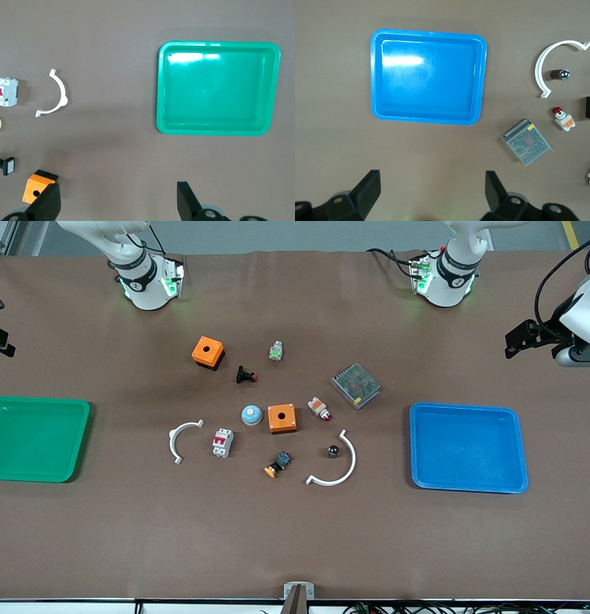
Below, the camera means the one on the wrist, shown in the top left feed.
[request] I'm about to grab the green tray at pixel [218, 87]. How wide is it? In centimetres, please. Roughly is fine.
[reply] 33
